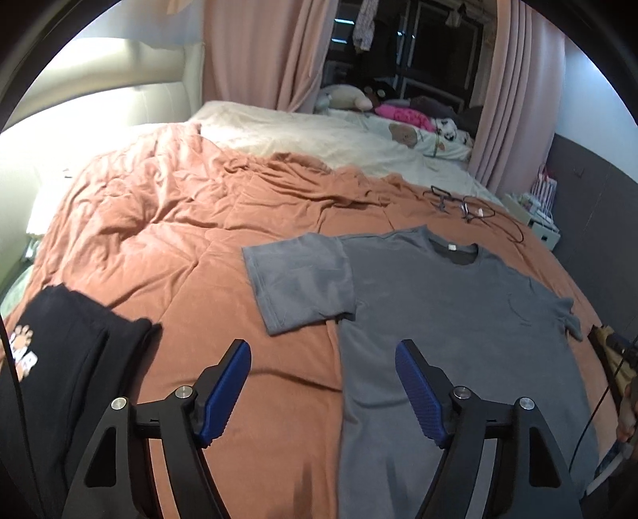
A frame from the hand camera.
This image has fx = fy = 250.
### Quick one: the orange bedcover at pixel [167, 223] or the spot at [456, 341], which is farther out from the camera? Answer in a sentence.
The orange bedcover at pixel [167, 223] is deeper.

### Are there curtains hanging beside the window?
Yes, there are.

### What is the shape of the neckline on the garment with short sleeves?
The neckline is round.

### I want to know how far the grey T-shirt at pixel [450, 319] is from the camera. (in meters) Round it. Answer in a sentence.
It's roughly 0.37 meters from the lens.

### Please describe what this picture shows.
The picture shows two dark robotic grippers with blue pads in front of a bed on which clothing is laid out, with curtains and a window in the background.

